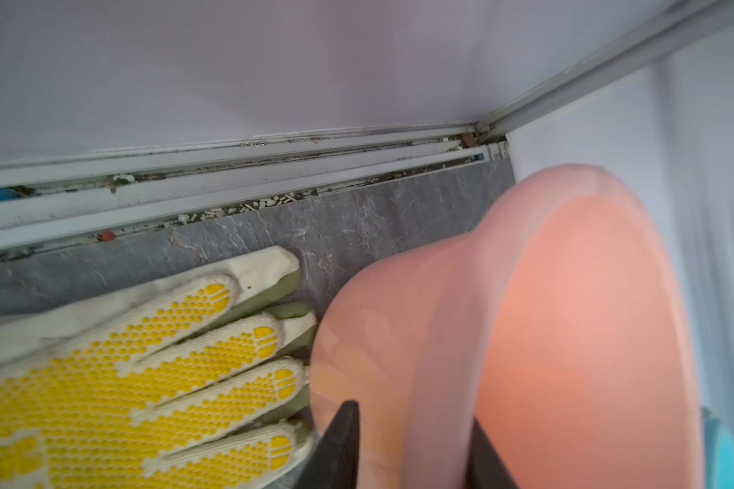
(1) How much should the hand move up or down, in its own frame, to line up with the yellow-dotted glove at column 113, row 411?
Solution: Down: 4.2 centimeters.
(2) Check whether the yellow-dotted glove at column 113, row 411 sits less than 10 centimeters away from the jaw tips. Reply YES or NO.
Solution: NO.
